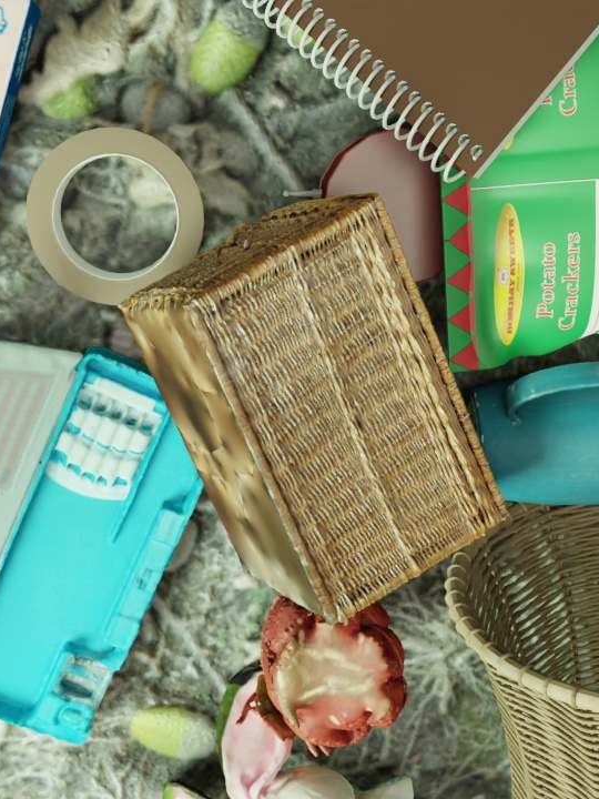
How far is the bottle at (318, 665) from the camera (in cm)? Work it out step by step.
Endpoints: (250, 697), (407, 697)
Physical size: about 9.0 cm
Size in pixels = 407 - 250 = 157 px
Focal length: about 1020 px
Depth = focal length * physical size / size in pixels = 1020 * 9.0 / 157 = 58.5 cm
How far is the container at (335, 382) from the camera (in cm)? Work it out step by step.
Endpoints: (242, 224), (408, 581)
Physical size: about 20.5 cm
Size in pixels = sqrt((408 - 242)^2 + (581 - 224)^2) = 394 px
Depth = focal length * physical size / size in pixels = 1020 * 20.5 / 394 = 53.1 cm
